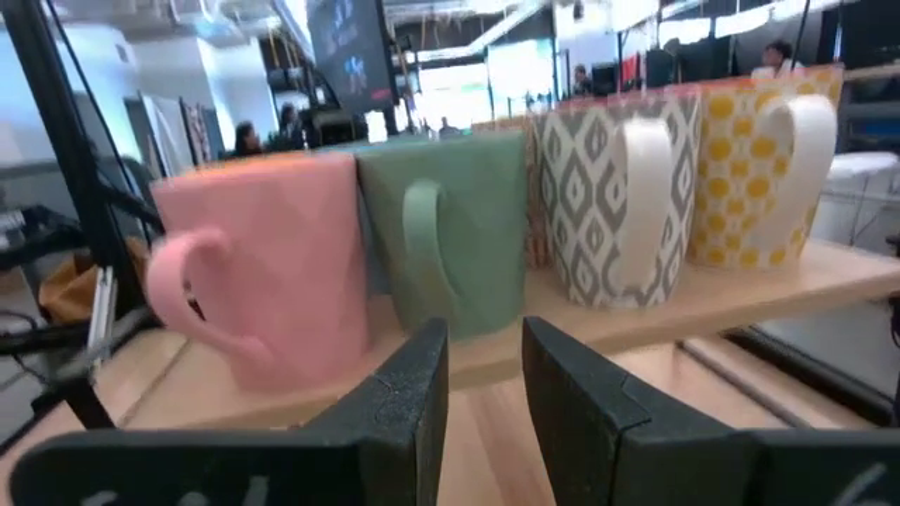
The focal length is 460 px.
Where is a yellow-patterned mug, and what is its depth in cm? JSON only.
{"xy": [767, 169], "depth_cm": 23.4}
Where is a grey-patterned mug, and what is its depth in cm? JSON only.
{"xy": [605, 211], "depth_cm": 21.7}
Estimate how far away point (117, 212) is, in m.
0.668
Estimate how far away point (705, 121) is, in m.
0.242
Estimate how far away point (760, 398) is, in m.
0.382
